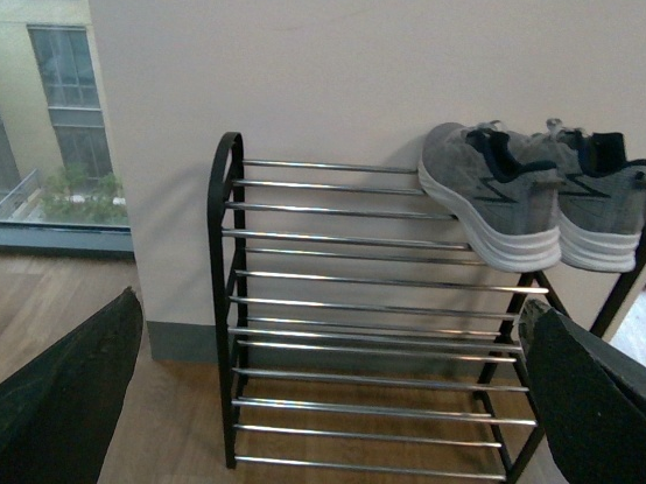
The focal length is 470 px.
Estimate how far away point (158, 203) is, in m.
0.715
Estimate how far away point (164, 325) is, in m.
0.872
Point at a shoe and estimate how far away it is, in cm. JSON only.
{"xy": [501, 198], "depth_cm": 45.2}
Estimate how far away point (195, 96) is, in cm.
62.2
